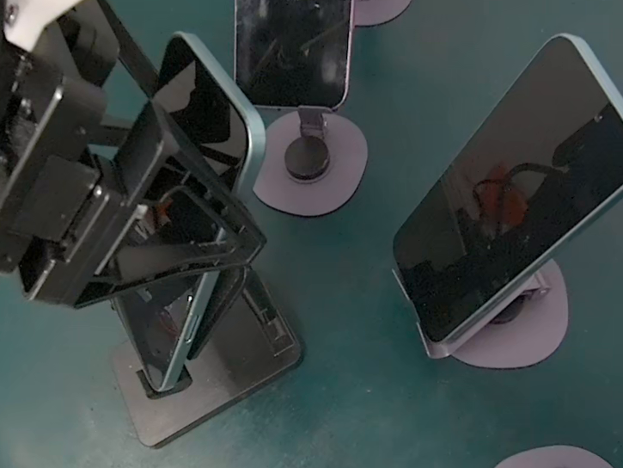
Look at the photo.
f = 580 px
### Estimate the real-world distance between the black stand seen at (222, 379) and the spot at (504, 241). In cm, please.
18.4cm.

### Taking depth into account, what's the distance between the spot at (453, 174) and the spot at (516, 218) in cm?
4.6cm.

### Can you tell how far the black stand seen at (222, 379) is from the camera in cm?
35.5cm.

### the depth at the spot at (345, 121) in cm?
44.1cm.

